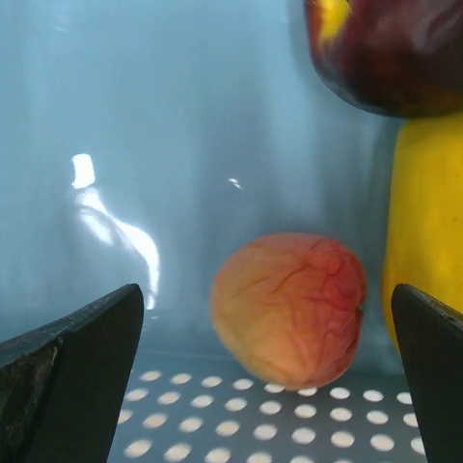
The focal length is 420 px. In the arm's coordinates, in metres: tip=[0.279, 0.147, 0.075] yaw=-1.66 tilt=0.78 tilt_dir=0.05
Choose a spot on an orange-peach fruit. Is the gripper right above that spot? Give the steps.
Orange-peach fruit: pixel (290, 307)
Spot straight below the gripper: (269, 287)
Offset right in the image ~ 0.009 m
Offset up in the image ~ -0.006 m
Image right, in the arm's axes = (cos(yaw), sin(yaw)) = (cos(-1.66), sin(-1.66)) = (-0.089, -0.996)
Image up, in the arm's axes = (-sin(yaw), cos(yaw)) = (0.996, -0.089)
Move = offset right * image right + offset up * image up = 0.009 * (-0.089, -0.996) + (-0.006) * (0.996, -0.089) = (-0.007, -0.008) m
New position = tip + move = (0.279, 0.147) + (-0.007, -0.008) = (0.272, 0.139) m
Length of the move = sqrt((-0.007)**2 + (-0.008)**2) = 0.011 m
Lined up (within 0.02 m)? 0.011 < 0.02, so yes
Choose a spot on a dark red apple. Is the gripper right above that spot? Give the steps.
Dark red apple: pixel (423, 48)
Spot straight below the gripper: (269, 287)
Offset right in the image ~ 0.050 m
Offset up in the image ~ 0.080 m
Image right, in the arm's axes = (cos(yaw), sin(yaw)) = (cos(-1.66), sin(-1.66)) = (-0.089, -0.996)
Image up, in the arm's axes = (-sin(yaw), cos(yaw)) = (0.996, -0.089)
Move = offset right * image right + offset up * image up = 0.050 * (-0.089, -0.996) + 0.080 * (0.996, -0.089) = (0.075, -0.057) m
New position = tip + move = (0.279, 0.147) + (0.075, -0.057) = (0.354, 0.090) m
Length of the move = sqrt(0.075**2 + (-0.057)**2) = 0.094 m
Lined up (within 0.02 m)? 0.094 >= 0.02, so no
